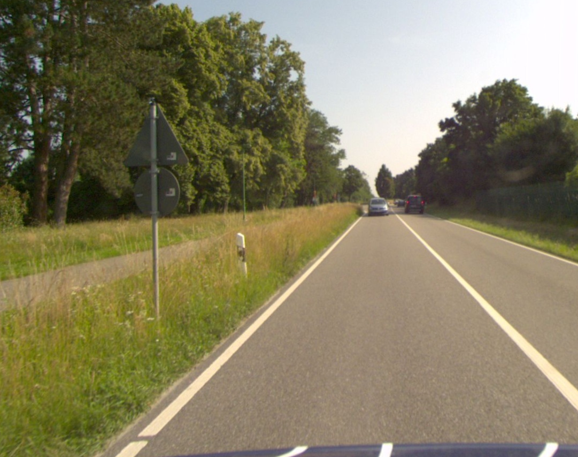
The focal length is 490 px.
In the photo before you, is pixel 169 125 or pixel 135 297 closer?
pixel 135 297

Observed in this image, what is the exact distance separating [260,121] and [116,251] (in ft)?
112

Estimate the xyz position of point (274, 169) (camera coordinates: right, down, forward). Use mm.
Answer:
(-908, -5682, 47543)

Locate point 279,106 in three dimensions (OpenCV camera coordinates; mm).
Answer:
(-413, -11542, 46573)

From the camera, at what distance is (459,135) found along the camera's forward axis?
50.3 m

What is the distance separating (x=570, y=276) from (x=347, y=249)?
7.88m

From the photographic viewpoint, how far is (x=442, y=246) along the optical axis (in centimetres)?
1546

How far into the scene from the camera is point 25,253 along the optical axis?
13.9 metres

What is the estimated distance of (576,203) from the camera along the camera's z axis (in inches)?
675

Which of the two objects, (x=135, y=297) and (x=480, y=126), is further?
(x=480, y=126)

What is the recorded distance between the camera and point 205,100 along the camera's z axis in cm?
4422

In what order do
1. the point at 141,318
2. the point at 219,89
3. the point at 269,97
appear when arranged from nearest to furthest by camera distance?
the point at 141,318 < the point at 219,89 < the point at 269,97

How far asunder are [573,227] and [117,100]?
19906 mm

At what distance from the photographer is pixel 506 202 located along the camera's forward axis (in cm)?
2742

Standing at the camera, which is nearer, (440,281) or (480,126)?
(440,281)

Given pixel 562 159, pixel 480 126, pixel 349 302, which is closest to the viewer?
pixel 349 302

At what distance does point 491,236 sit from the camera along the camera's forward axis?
1930 centimetres

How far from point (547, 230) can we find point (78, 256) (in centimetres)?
1634

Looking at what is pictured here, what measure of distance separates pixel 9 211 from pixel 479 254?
58.4 feet

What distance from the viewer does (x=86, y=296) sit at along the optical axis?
5.43m

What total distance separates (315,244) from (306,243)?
3.53 ft

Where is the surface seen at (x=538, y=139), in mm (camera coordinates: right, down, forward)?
(19354, -6772, 34241)

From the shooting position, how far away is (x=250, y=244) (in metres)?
9.90
